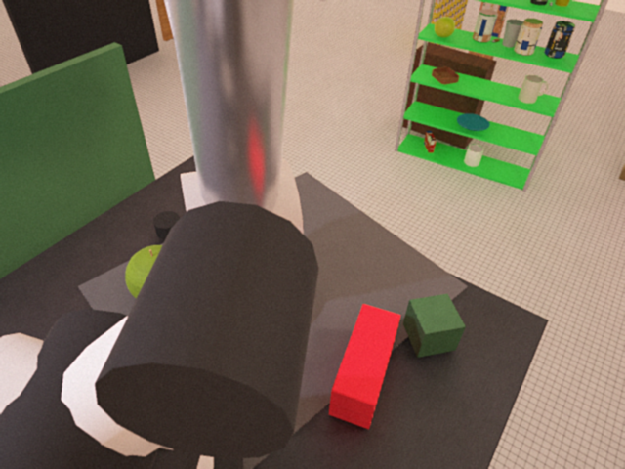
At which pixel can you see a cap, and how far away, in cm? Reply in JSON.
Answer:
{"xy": [165, 223], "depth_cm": 74.0}

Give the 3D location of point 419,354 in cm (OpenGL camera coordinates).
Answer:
(13.5, -15.1, -60.0)

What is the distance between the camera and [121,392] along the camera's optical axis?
0.234 metres

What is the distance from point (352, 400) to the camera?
0.506 meters

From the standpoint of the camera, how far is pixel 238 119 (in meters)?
0.360

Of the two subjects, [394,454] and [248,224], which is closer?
[248,224]

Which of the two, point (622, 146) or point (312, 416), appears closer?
point (312, 416)

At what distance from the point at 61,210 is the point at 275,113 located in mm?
718

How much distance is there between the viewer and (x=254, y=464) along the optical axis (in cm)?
50.7

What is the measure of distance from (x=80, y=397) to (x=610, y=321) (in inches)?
72.07

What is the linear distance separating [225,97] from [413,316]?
1.240ft

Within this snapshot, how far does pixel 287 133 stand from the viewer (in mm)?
2478

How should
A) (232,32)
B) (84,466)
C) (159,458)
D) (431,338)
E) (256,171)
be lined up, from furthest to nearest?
(431,338), (256,171), (159,458), (232,32), (84,466)

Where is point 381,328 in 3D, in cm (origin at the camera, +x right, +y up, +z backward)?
(8.2, -11.2, -56.5)

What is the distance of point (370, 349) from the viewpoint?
54.5 cm

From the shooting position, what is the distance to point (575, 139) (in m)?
2.509

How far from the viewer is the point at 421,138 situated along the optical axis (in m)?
2.457

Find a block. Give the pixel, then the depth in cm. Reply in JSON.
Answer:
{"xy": [433, 324], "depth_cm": 57.8}

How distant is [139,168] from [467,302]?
0.748 metres
